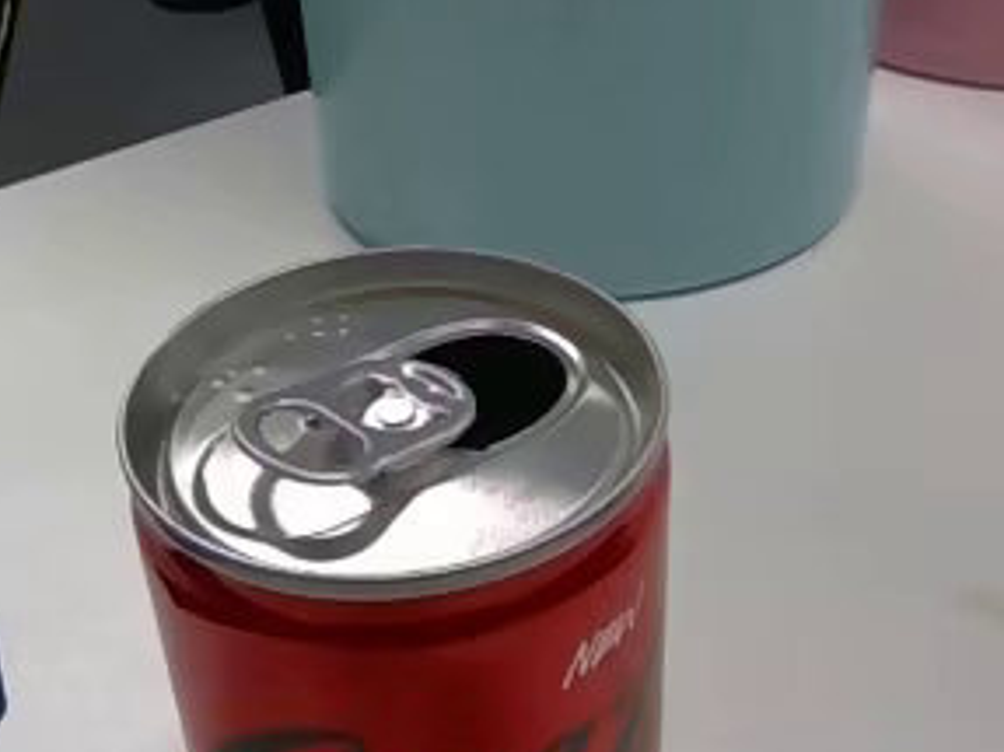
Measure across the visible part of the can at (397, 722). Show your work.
Real span ≈ 4.8 cm
Endpoints: (183, 722), (659, 722)
Span in the image = 659 − 183 = 476 px
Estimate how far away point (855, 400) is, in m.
0.295
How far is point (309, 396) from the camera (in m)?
0.133
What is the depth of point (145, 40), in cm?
280.6
